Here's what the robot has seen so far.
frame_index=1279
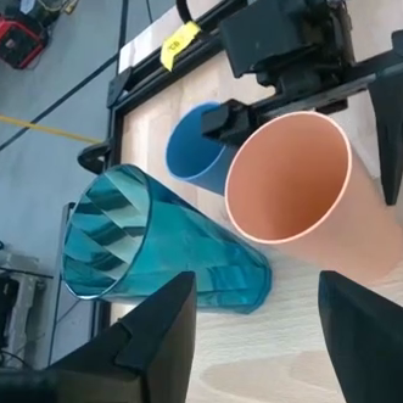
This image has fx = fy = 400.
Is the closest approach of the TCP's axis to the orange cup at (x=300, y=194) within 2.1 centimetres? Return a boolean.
False

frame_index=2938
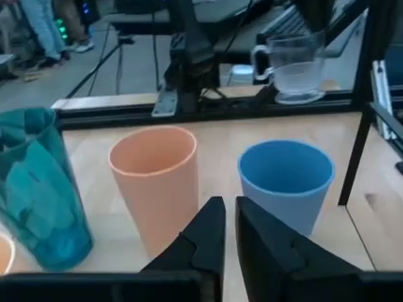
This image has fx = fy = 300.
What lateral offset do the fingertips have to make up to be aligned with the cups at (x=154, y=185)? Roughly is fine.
5 centimetres left.

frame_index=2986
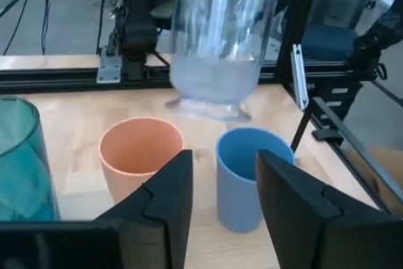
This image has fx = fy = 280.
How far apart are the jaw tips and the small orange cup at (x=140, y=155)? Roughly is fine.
21 centimetres.

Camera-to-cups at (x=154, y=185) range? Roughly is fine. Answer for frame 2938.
24 centimetres.

